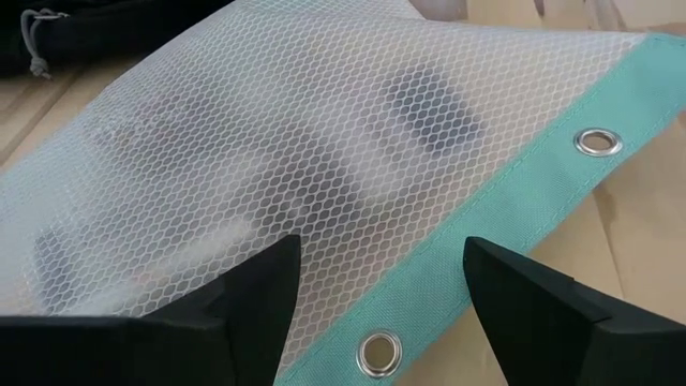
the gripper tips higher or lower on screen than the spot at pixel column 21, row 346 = higher
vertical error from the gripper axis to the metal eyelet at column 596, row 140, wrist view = up by 0.031 meters
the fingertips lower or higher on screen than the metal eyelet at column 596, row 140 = lower
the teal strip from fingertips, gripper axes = right by 0.012 meters; down by 0.016 meters; back by 0.003 meters
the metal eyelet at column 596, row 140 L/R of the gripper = right
